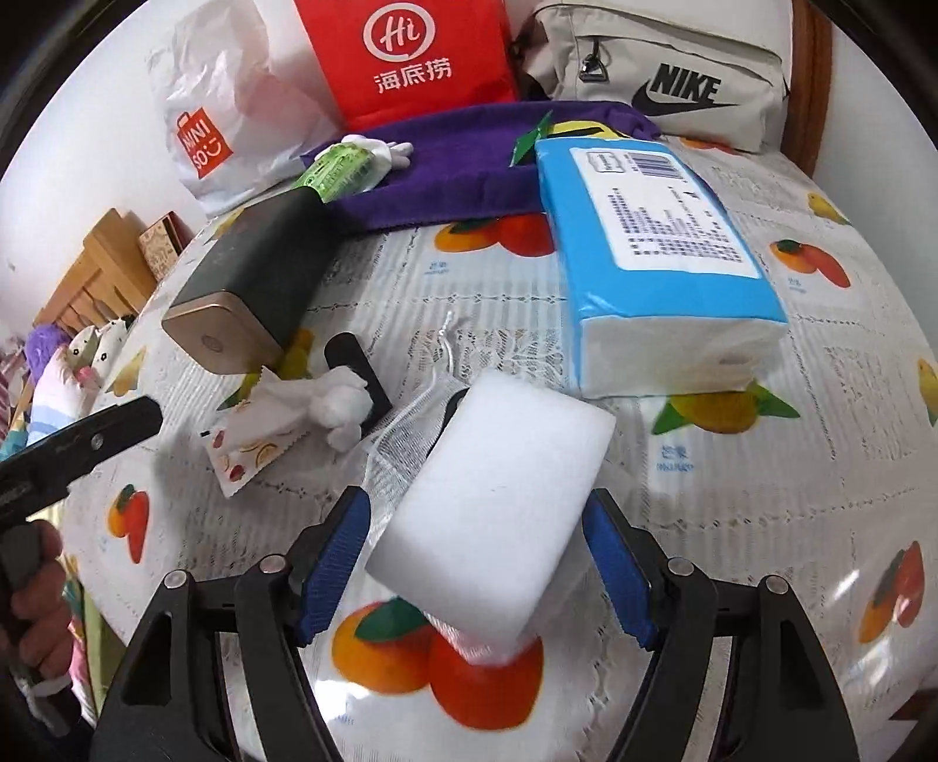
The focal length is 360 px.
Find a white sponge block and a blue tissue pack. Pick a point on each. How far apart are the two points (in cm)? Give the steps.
White sponge block: at (473, 543), depth ~ 9.7 cm
Blue tissue pack: at (675, 308), depth ~ 10.4 cm
Gap in the image plane ~ 9.7 cm
Depth gap = 10.4 - 9.7 = 0.7 cm
Total distance = sqrt(gap in the image plane**2 + depth gap**2) = sqrt(9.7**2 + 0.7**2) = 9.7 cm
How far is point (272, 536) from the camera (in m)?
0.145
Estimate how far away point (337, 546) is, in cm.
8.4
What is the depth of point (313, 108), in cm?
32.9
